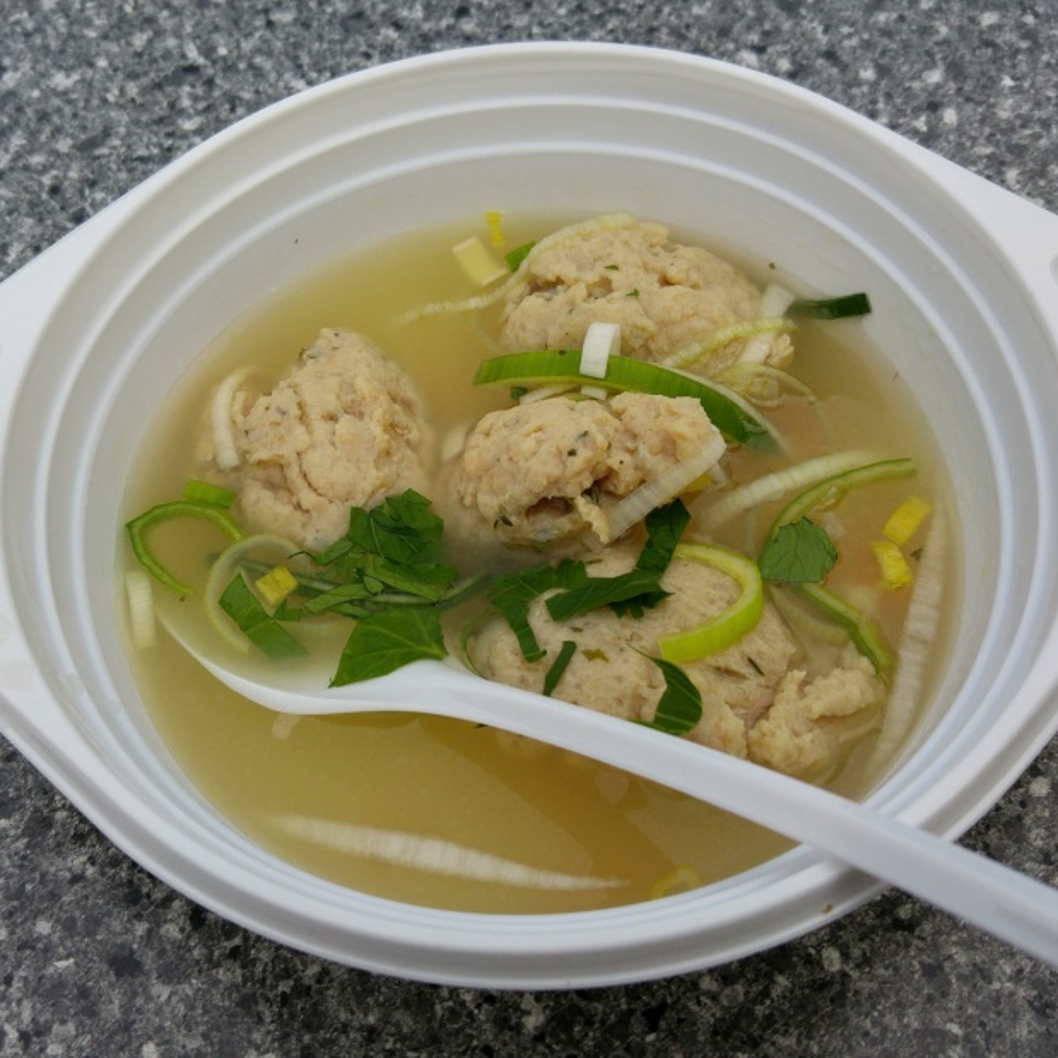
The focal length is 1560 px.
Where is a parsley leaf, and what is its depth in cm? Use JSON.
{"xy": [390, 643], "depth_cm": 24.6}
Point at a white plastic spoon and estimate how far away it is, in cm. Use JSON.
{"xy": [814, 826], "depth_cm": 18.8}
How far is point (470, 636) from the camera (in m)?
0.251
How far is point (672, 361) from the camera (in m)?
0.263
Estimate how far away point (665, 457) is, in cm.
24.5
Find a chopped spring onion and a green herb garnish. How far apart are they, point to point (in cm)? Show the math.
Chopped spring onion: pixel (631, 380), depth: about 25.6 cm
Green herb garnish: pixel (633, 581), depth: about 24.1 cm
Difference across the image: about 3.3 cm
Depth difference = 25.6 - 24.1 = 1.5 cm
Total distance = sqrt(difference across the image^2 + depth difference^2) = sqrt(3.3^2 + 1.5^2) = 3.6 cm
